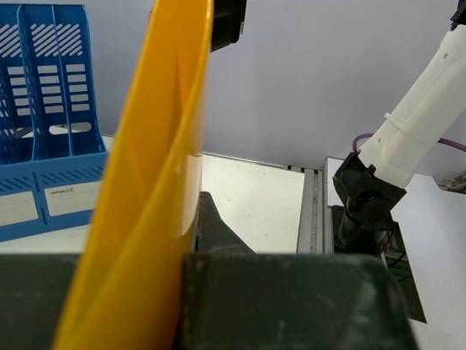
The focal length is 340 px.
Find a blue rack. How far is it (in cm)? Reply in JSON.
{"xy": [20, 152], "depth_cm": 66.5}
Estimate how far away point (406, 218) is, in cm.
61.0
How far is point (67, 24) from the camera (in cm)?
62.4
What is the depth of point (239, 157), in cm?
83.4
